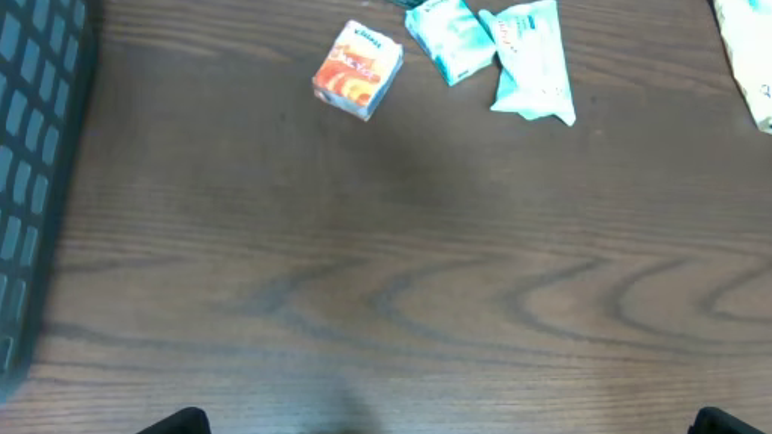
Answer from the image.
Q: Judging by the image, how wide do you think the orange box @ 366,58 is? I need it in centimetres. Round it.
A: 6 cm
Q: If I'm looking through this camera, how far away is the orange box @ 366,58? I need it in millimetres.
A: 421 mm
